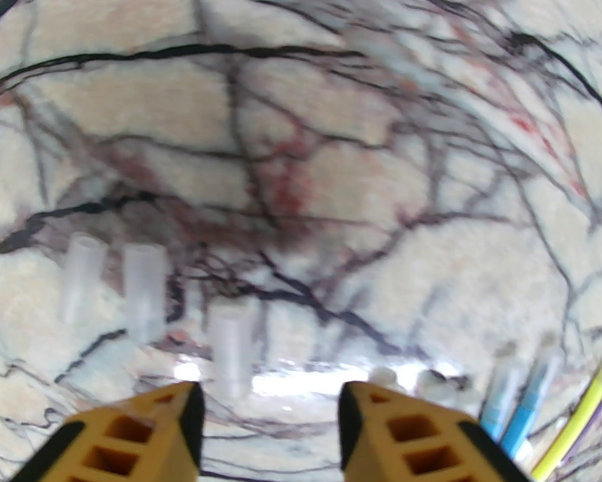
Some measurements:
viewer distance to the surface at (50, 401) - 14.0 centimetres.
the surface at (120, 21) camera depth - 10.7 centimetres.
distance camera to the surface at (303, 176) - 12.6 centimetres.
